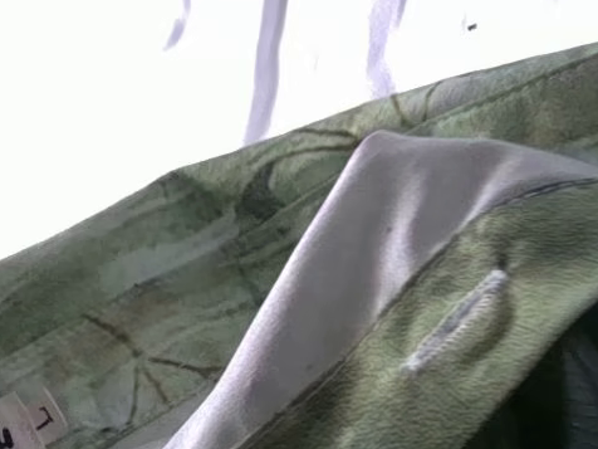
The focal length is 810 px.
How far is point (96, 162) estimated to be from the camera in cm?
49.3

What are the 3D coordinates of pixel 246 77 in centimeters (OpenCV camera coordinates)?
(-2.5, -6.6, 36.6)

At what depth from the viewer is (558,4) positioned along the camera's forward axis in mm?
272

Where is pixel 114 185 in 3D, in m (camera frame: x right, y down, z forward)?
(-0.115, -0.024, 0.484)

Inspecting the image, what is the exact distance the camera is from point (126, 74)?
458 millimetres

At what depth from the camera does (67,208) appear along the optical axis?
1.733ft

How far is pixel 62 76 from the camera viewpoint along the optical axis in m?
0.51

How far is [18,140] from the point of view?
0.56 m

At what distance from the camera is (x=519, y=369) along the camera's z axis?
10.6cm

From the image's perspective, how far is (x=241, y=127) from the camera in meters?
0.37

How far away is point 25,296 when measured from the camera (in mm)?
166
